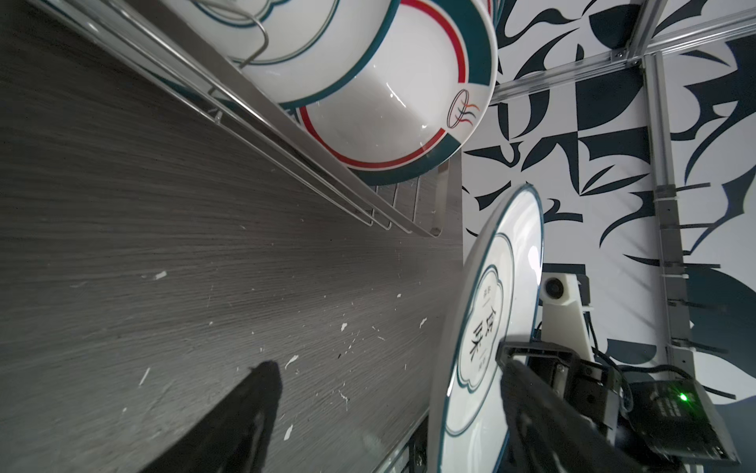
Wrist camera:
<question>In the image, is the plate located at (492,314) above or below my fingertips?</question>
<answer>Above</answer>
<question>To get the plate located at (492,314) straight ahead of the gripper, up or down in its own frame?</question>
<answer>down</answer>
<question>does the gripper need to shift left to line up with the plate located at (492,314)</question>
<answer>Nope</answer>
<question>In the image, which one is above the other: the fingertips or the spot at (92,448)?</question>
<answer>The fingertips</answer>
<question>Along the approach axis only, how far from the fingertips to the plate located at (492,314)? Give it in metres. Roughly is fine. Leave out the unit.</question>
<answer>0.09</answer>
